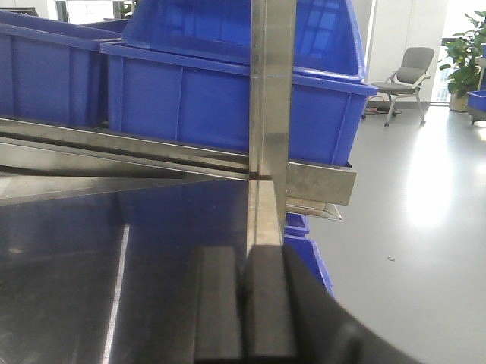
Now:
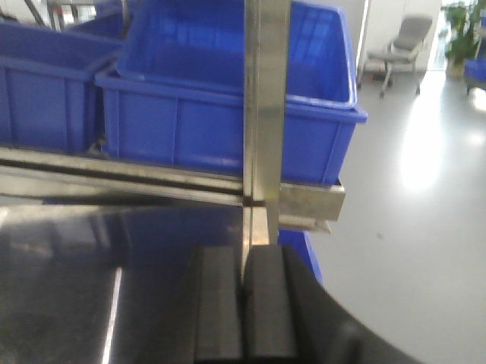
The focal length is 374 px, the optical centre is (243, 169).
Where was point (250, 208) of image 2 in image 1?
[257, 182]
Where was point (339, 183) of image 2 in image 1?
[350, 165]
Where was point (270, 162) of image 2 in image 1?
[278, 131]
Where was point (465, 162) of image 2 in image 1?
[474, 187]
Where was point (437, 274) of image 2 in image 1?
[452, 294]
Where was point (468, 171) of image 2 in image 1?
[478, 195]
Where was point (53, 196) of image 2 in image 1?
[50, 167]
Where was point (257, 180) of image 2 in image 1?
[264, 154]
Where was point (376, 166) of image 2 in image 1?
[383, 189]
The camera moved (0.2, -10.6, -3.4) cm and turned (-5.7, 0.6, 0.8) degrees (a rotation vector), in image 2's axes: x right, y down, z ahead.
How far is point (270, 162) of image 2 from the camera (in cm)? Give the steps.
In image 1: (278, 131)
Lens distortion: small
Without the rotation = (278, 131) rotated by (5.7, -0.6, -0.8) degrees = (274, 92)
Disparity in y = 92 - 162 = -70 px
Pixels from centre = 92 - 169 = -77 px
Depth = (focal length * move down - pixels from centre * move ahead) / disparity = (374 * (-10.6) - (-77) * (-3.4)) / (-70) = (-3964.4 - 261.8) / (-70) = -4226.2 / (-70) = 60.4 cm
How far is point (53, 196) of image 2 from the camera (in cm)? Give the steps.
In image 1: (50, 167)
Lens distortion: small
Without the rotation = (50, 167) rotated by (5.7, -0.6, -0.8) degrees = (44, 132)
Disparity in y = 132 - 196 = -64 px
Pixels from centre = 132 - 169 = -37 px
Depth = (focal length * move down - pixels from centre * move ahead) / disparity = (374 * (-10.6) - (-37) * (-3.4)) / (-64) = (-3964.4 - 125.8) / (-64) = -4090.2 / (-64) = 63.9 cm
